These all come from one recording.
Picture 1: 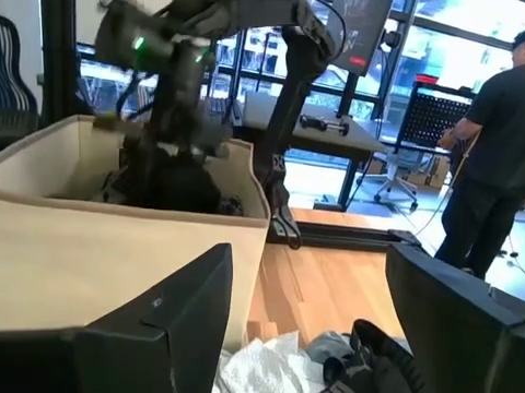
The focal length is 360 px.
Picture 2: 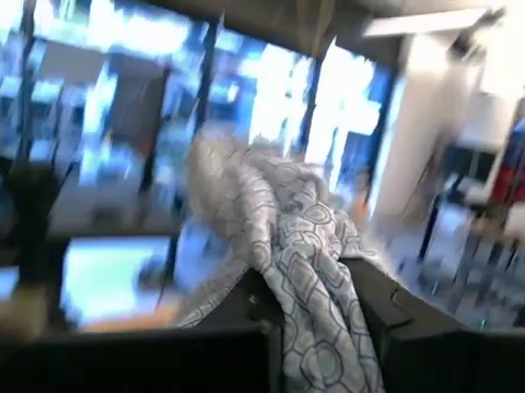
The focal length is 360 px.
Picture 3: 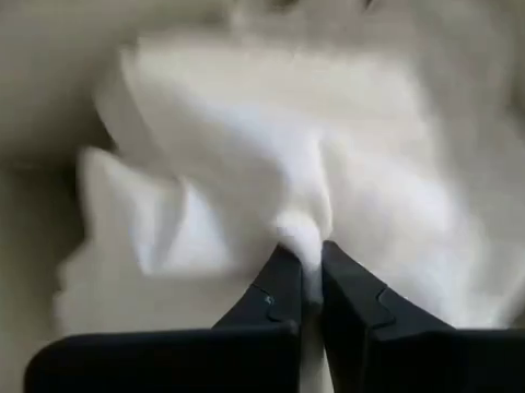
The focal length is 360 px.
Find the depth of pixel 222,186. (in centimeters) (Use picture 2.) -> 11.4 cm
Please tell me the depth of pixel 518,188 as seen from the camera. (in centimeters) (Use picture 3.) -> 17.2 cm
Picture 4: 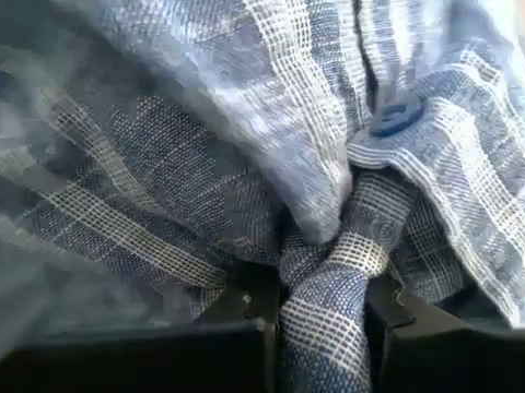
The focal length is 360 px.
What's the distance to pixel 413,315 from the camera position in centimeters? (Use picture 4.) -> 6.1 cm
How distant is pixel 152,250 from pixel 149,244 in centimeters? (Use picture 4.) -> 0.2 cm
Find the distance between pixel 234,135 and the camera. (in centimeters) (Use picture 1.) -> 115.9 cm
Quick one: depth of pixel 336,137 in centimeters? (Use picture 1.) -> 110.3 cm
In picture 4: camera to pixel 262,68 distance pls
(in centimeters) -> 8.5 cm
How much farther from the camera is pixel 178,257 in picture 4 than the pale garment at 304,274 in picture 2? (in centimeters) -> 3.3 cm
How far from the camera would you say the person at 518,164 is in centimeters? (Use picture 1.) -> 164.4 cm
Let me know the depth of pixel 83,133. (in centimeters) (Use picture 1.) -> 59.0 cm
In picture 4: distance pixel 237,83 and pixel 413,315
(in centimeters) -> 6.3 cm
